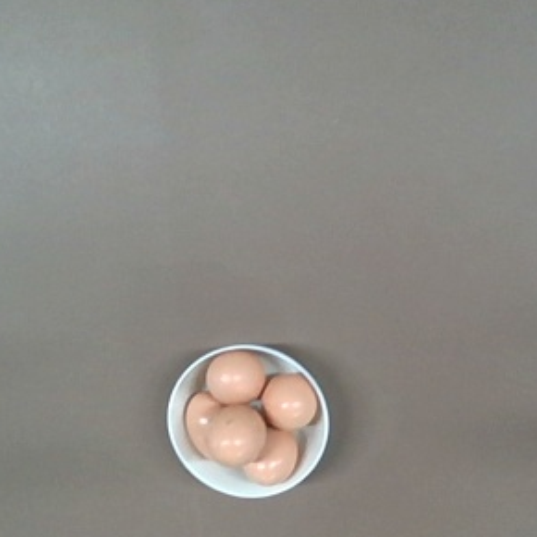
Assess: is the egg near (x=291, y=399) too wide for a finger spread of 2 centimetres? Yep
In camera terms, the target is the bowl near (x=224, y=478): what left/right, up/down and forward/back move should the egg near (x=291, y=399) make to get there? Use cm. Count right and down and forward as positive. -5, +6, +3
